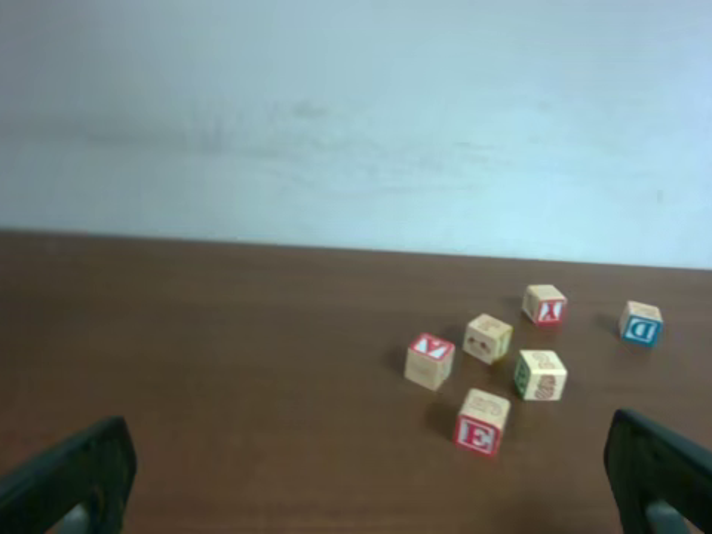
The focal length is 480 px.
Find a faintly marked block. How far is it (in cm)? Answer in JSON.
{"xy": [429, 356], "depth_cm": 38.5}
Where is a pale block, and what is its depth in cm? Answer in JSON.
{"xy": [488, 333], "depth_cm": 42.4}
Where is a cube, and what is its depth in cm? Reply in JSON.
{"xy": [482, 416], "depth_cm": 33.0}
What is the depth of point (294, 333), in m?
0.452
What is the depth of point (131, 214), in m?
0.610
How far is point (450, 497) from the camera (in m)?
0.305
